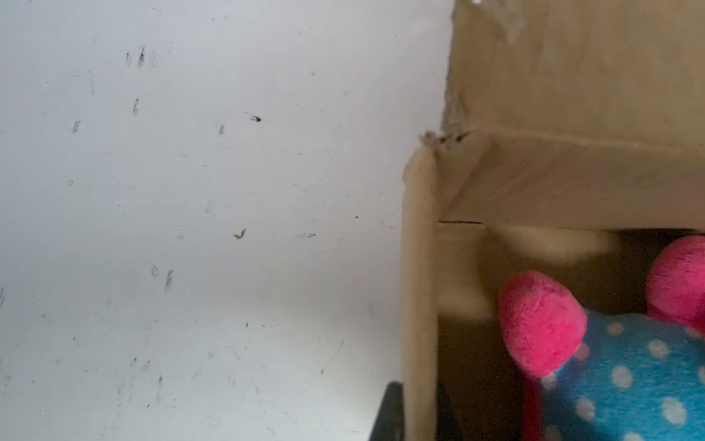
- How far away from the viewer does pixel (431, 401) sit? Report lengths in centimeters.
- 7.6 centimeters.
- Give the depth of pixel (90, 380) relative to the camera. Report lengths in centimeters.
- 24.5 centimeters.
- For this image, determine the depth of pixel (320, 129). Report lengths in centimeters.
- 25.8 centimeters.
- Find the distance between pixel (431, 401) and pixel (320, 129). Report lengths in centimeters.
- 20.8 centimeters.
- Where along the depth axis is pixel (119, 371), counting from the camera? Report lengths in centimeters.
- 24.4 centimeters.
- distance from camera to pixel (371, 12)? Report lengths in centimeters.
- 27.2 centimeters.
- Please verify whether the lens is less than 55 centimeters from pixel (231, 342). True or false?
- True.
